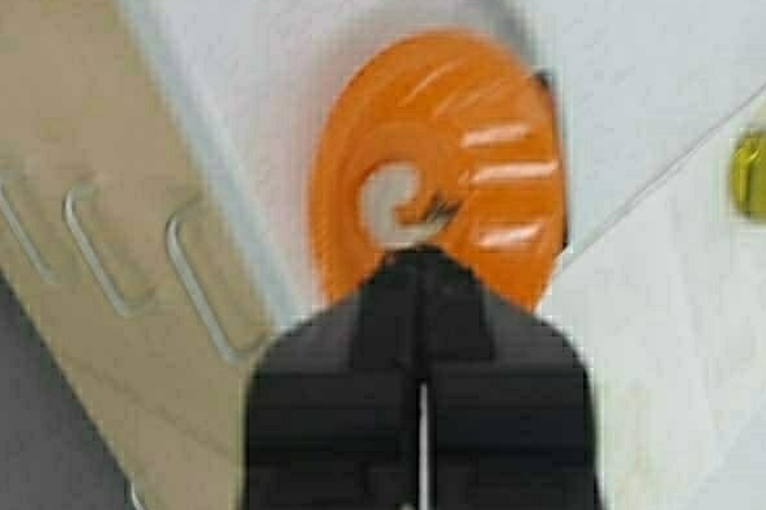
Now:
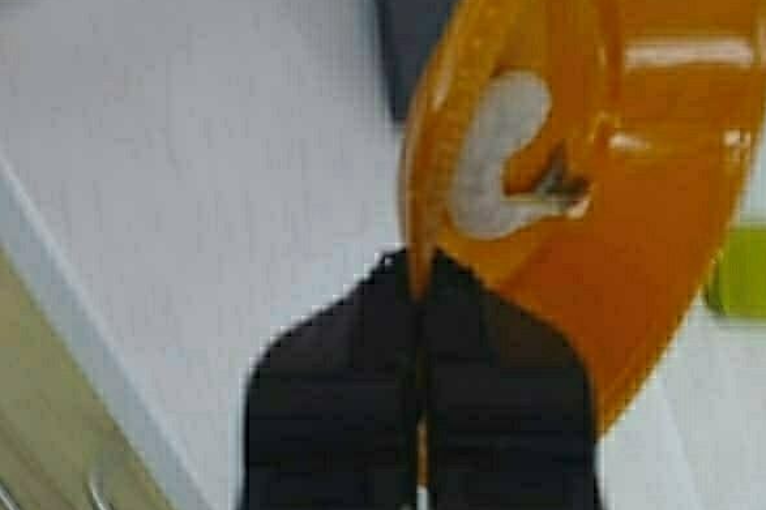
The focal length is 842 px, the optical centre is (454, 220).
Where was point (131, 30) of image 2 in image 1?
out of view
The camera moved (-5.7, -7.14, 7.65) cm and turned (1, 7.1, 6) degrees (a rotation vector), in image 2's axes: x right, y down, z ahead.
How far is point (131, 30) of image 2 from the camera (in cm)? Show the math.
Match in image 1: out of view, so can't triangulate
Estimated depth ~ 25.2 cm
